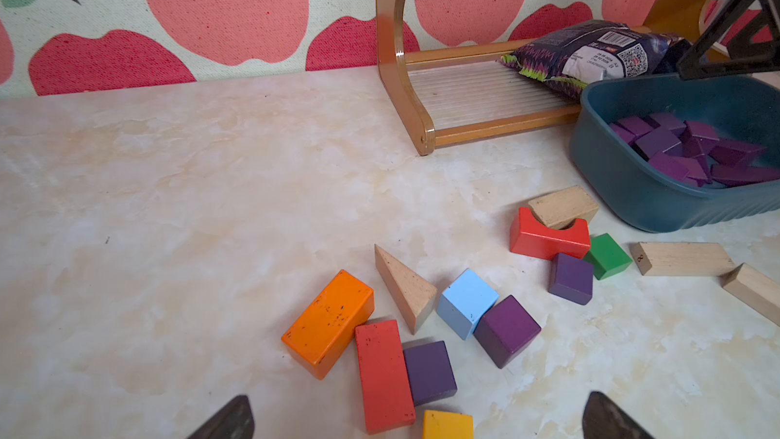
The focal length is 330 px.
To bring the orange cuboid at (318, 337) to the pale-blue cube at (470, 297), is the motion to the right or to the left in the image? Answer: right
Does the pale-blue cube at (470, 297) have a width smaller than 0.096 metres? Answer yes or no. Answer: yes
